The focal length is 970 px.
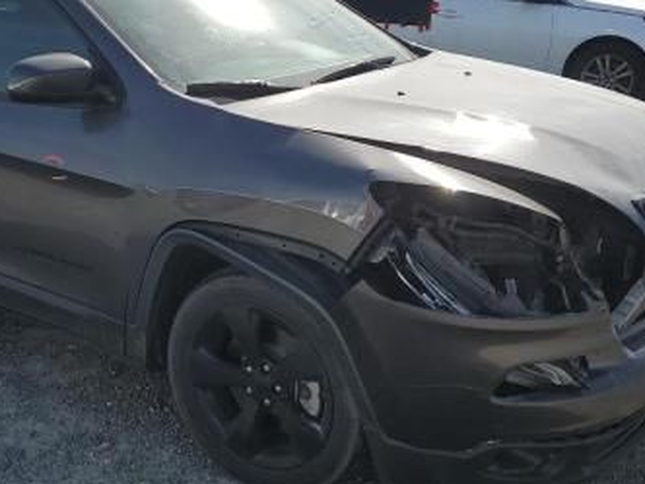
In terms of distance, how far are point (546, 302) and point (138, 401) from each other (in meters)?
1.72

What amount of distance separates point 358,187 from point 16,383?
1.87 metres

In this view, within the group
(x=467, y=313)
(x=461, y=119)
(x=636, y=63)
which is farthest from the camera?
(x=636, y=63)

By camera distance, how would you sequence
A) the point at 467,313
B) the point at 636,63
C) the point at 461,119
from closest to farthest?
the point at 467,313 < the point at 461,119 < the point at 636,63

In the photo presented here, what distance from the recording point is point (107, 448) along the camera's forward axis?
3.41m

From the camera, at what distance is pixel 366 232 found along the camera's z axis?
2708 mm

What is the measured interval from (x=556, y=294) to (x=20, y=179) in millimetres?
1847

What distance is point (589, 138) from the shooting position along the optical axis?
320 centimetres

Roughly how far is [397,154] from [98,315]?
1.23 metres

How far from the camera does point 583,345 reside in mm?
2716

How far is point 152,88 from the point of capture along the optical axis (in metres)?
3.12

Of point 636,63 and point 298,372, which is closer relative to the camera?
point 298,372

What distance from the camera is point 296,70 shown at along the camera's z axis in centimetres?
357

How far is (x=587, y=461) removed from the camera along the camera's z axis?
2.81 metres

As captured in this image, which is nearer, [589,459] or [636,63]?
[589,459]

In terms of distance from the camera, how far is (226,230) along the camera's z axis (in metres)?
2.95

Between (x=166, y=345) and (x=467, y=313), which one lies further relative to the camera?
(x=166, y=345)

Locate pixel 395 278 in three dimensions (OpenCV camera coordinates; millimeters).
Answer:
(194, 100, 2684)

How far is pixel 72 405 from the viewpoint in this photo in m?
3.68

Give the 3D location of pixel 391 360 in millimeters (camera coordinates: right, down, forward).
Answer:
(186, 325, 2715)

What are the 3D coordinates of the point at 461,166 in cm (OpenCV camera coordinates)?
(39, -21, 283)

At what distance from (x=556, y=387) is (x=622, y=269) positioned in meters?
0.49

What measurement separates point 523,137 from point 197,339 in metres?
1.19
